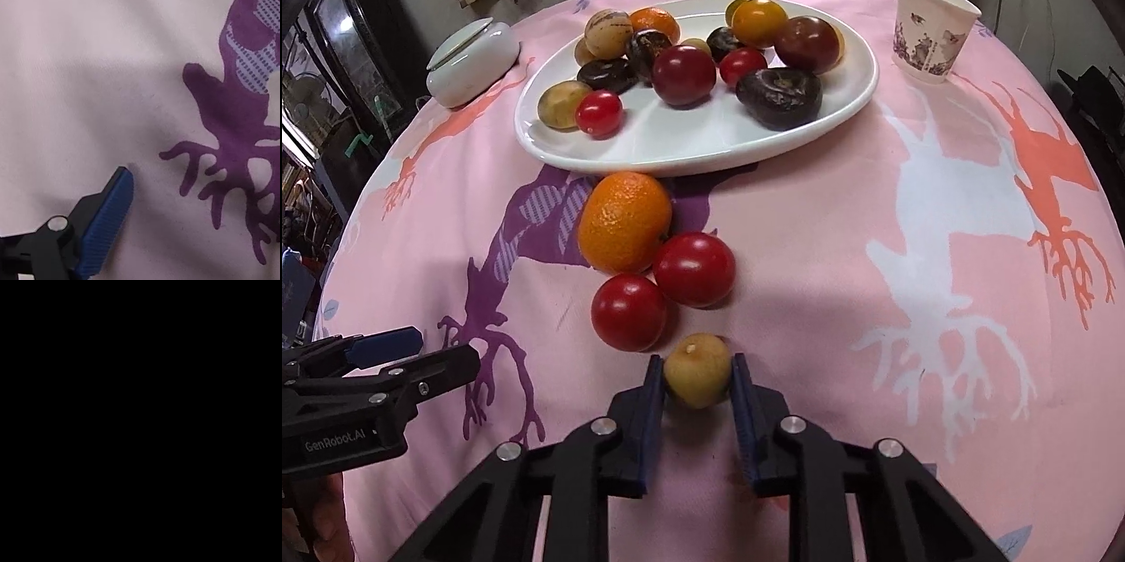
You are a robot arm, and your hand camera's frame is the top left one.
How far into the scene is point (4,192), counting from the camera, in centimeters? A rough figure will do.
The camera is 14 cm from point (4,192).
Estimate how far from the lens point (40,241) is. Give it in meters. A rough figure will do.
Depth: 0.08 m.
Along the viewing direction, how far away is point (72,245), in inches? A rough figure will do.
Its depth is about 3 in.
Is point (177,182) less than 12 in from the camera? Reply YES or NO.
YES
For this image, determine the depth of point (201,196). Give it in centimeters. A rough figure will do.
Around 13 cm.
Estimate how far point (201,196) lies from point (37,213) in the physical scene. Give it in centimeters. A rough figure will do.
My estimate is 9 cm.
